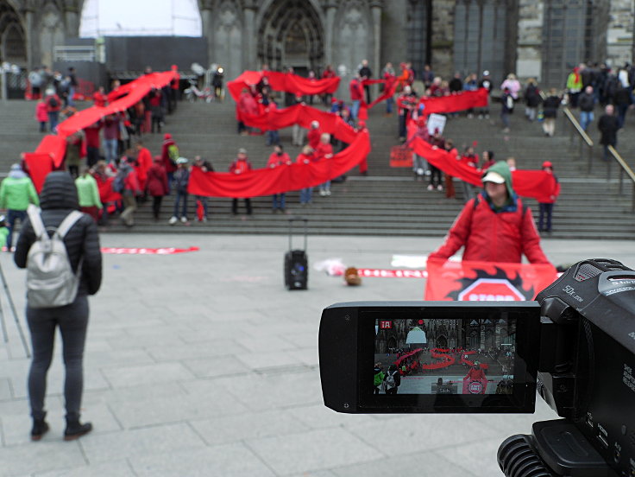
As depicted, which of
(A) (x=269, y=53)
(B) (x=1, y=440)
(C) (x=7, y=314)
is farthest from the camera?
(A) (x=269, y=53)

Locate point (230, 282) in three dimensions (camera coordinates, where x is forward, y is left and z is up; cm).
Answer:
(1137, 127, -64)

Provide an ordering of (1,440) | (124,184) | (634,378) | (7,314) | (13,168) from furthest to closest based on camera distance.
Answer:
(124,184)
(13,168)
(7,314)
(1,440)
(634,378)

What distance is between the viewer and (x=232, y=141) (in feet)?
78.9

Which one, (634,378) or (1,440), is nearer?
(634,378)

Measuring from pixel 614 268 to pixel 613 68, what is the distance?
3370 cm

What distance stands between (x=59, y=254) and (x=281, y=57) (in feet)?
113

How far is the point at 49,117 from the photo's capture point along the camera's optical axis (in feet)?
80.1

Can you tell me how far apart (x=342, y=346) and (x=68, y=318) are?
375 cm

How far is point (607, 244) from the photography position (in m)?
16.6

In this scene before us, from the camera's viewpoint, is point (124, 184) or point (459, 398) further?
point (124, 184)

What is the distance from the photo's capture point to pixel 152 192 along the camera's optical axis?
18062 millimetres

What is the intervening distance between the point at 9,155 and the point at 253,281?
47.6 ft

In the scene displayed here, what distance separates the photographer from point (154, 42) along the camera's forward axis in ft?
116

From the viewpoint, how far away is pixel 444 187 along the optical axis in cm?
2002

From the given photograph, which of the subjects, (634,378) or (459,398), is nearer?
(634,378)

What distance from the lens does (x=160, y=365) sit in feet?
22.6

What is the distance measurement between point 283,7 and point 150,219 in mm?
21762

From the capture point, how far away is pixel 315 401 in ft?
19.6

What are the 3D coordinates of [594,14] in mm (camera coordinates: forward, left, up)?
(34531, -12372, 9986)

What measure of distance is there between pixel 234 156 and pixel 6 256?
963 centimetres

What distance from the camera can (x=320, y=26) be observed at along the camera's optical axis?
36562mm

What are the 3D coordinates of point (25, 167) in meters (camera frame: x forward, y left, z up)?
(17.92, 6.76, 1.65)
